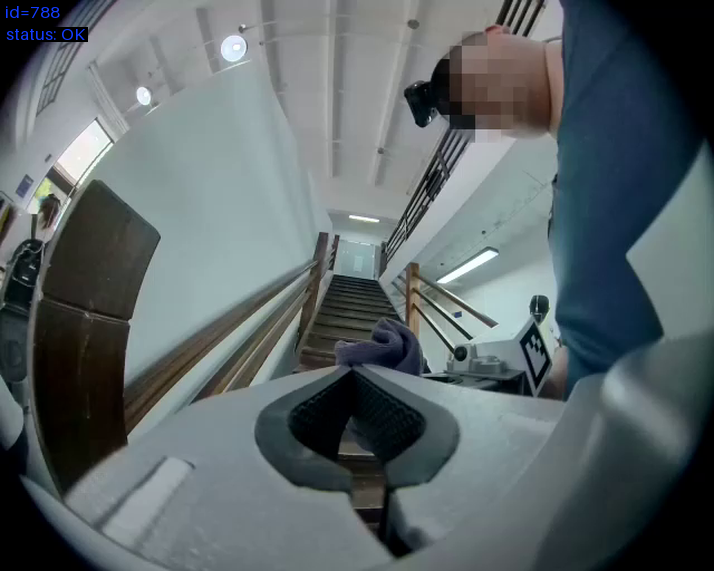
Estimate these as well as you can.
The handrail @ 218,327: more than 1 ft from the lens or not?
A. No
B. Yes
B
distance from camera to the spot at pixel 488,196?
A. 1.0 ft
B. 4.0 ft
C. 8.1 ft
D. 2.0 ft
B
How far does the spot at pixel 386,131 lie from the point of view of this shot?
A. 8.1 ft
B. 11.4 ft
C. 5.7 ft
B
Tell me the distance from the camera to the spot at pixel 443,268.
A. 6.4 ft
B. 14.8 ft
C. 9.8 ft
C
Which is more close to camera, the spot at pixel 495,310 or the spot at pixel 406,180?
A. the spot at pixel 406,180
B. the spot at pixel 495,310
B
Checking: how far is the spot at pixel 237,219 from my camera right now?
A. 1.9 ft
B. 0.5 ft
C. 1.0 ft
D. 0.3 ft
A
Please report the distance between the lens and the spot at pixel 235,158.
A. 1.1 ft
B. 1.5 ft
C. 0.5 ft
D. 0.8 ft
B
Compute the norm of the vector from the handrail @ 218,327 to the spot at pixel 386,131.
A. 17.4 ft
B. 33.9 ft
A
